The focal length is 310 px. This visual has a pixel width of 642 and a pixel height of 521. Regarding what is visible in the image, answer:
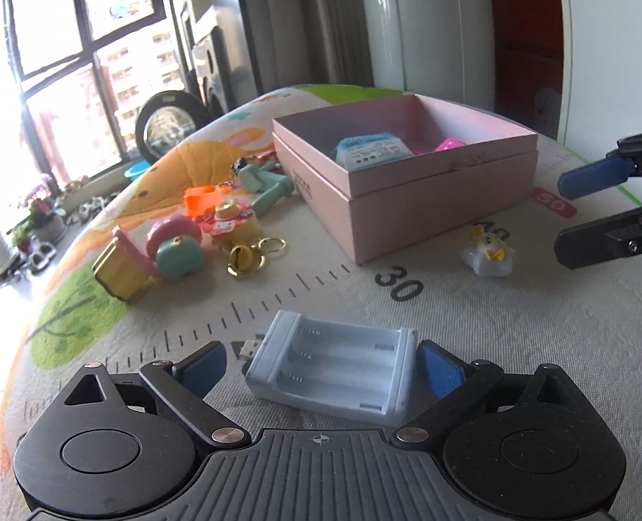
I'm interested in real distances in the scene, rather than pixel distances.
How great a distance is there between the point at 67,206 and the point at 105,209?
225.7cm

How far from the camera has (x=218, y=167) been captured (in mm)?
396

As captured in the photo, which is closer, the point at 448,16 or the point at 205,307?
the point at 205,307

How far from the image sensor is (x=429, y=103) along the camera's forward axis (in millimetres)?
338

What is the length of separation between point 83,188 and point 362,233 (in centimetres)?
255.3

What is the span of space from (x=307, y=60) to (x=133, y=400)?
89.8cm

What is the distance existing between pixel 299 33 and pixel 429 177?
0.76 meters

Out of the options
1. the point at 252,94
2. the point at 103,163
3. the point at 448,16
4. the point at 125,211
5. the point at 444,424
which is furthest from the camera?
the point at 103,163

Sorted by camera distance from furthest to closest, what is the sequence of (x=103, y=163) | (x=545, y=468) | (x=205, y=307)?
(x=103, y=163), (x=205, y=307), (x=545, y=468)

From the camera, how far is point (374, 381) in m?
0.14

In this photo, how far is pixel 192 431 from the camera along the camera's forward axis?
2.35 inches

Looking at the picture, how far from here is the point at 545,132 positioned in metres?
0.72

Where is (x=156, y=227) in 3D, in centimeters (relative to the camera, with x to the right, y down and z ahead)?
(-13.7, -2.8, 23.6)

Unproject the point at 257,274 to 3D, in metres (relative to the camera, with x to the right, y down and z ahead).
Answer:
(-0.046, 0.010, 0.226)

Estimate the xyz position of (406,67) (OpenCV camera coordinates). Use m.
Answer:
(0.198, -0.449, 0.607)

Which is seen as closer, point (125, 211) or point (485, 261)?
point (485, 261)

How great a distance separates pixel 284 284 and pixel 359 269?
0.174 ft

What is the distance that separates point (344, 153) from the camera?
0.28 m

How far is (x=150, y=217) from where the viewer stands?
13.01 inches

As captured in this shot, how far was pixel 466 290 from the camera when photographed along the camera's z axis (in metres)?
0.19

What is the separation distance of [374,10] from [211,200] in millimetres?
674

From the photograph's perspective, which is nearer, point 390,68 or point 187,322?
point 187,322

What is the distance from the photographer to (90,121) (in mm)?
1786
